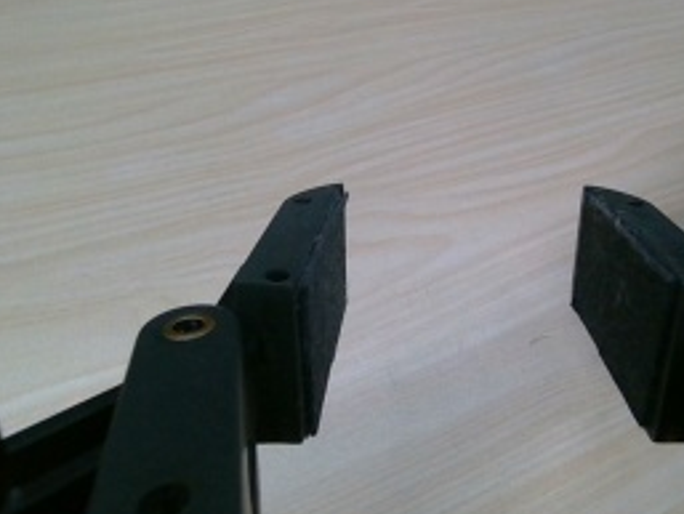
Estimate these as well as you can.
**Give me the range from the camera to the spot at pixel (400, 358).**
21.8 cm

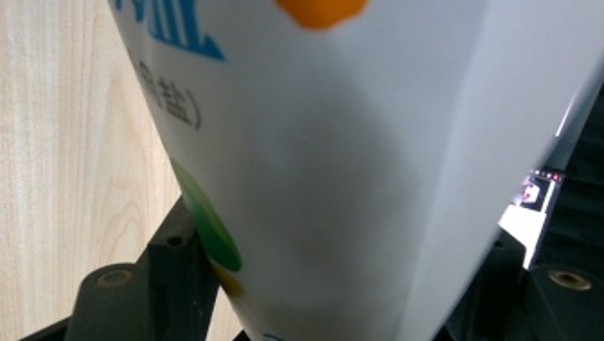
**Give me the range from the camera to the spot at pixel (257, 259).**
6.9 cm

